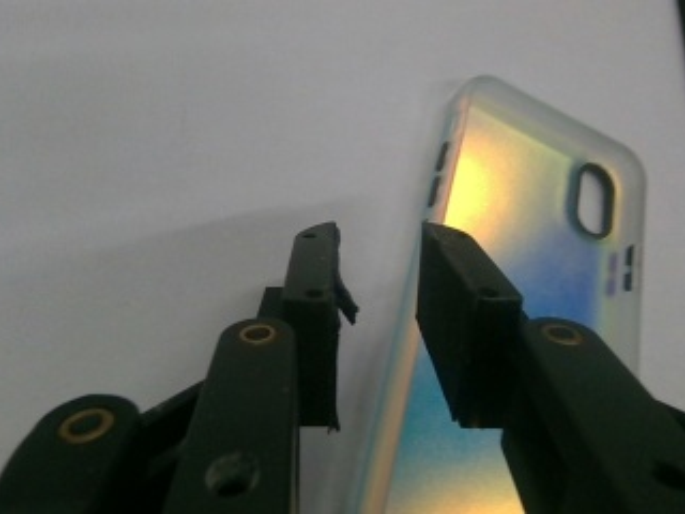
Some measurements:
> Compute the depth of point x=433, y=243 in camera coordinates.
It's about 9.5 cm away.
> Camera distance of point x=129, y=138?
About 11.6 cm.
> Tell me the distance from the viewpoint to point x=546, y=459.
6.6 cm.
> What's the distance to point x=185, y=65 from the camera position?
It's 12.8 cm away.
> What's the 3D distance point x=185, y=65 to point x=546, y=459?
Roughly 12.6 cm in a straight line.
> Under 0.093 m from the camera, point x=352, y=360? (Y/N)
N
